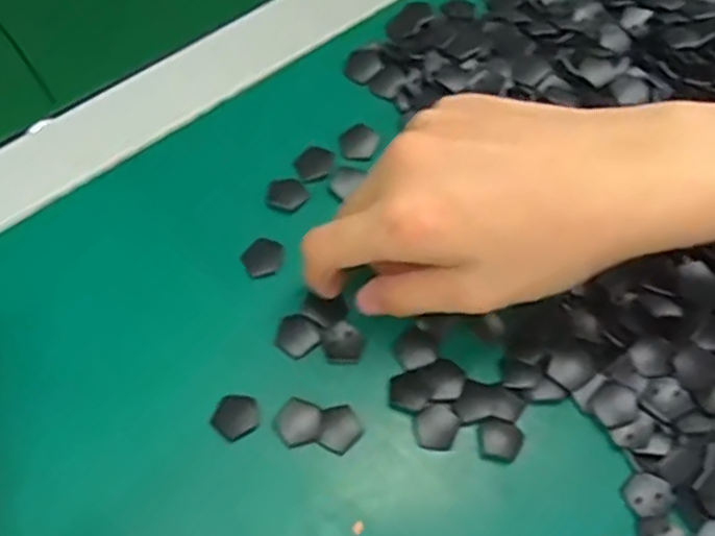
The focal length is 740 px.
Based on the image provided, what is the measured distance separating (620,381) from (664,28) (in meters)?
0.192

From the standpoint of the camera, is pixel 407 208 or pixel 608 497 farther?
pixel 608 497

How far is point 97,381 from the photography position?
30.5 cm

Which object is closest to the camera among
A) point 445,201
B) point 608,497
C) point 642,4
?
point 445,201

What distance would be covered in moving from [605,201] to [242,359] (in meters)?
0.160

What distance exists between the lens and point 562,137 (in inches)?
10.37

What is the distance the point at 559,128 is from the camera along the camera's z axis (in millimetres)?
267

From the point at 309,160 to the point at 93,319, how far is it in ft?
0.408

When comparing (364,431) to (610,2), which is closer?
(364,431)

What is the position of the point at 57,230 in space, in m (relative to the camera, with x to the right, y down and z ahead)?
(-0.133, -0.016, 0.328)

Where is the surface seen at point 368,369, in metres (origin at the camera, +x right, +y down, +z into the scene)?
(0.005, 0.044, 0.318)

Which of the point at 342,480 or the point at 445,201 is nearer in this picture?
the point at 445,201

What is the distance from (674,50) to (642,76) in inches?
0.86

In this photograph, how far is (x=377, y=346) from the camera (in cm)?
32.3

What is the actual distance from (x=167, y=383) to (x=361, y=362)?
8.2 cm

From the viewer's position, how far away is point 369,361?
320mm

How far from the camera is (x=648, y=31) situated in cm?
38.8

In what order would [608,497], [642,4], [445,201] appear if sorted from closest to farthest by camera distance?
[445,201], [608,497], [642,4]

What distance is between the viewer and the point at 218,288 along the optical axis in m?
0.329

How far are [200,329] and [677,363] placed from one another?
20.2 cm

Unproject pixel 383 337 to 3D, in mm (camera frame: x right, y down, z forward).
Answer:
(11, 30, 325)

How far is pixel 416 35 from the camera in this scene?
0.392 metres

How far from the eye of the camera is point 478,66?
0.379m
